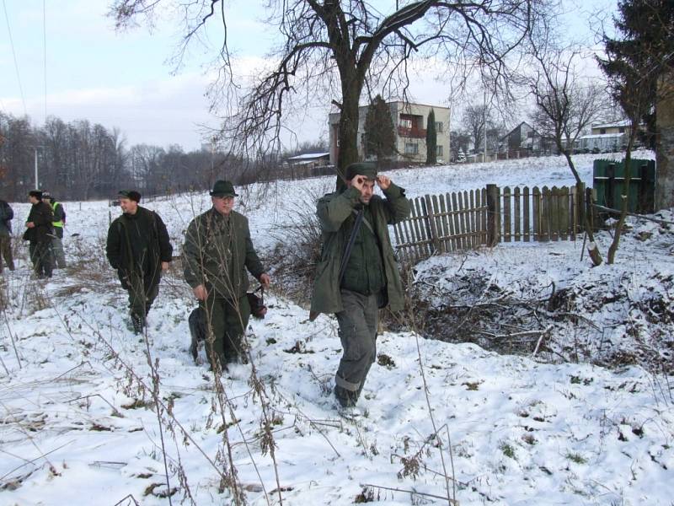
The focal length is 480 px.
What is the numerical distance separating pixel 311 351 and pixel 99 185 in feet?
238

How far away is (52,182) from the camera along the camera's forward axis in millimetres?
67375

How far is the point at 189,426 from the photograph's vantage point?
10.2 ft

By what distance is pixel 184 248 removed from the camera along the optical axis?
13.6 feet

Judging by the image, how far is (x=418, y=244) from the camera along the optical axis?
10945 millimetres

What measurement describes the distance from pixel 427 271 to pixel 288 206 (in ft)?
27.3

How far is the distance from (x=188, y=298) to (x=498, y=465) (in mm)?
5413

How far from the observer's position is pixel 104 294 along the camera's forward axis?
7438mm

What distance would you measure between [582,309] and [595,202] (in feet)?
14.9

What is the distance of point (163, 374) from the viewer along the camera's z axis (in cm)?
416

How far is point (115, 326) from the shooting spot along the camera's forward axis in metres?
6.07

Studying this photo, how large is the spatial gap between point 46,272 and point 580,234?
1132cm

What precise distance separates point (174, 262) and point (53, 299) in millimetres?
2711

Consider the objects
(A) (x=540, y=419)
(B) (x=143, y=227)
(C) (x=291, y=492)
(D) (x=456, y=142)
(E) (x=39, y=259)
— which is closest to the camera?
(C) (x=291, y=492)

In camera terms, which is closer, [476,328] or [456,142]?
[476,328]

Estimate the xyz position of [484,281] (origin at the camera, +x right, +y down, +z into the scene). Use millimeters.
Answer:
(2737, 523, 8836)

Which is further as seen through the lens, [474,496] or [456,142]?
[456,142]

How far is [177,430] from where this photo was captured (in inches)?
120

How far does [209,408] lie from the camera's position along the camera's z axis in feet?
11.3

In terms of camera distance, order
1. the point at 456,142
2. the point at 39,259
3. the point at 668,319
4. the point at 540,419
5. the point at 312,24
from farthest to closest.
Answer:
the point at 456,142 > the point at 312,24 > the point at 39,259 > the point at 668,319 > the point at 540,419

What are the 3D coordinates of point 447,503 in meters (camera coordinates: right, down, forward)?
(0.56, 1.26, 2.41)

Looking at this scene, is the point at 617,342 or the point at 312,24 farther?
the point at 312,24

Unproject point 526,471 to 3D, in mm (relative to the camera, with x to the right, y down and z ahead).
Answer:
(1110, 1278, 2789)
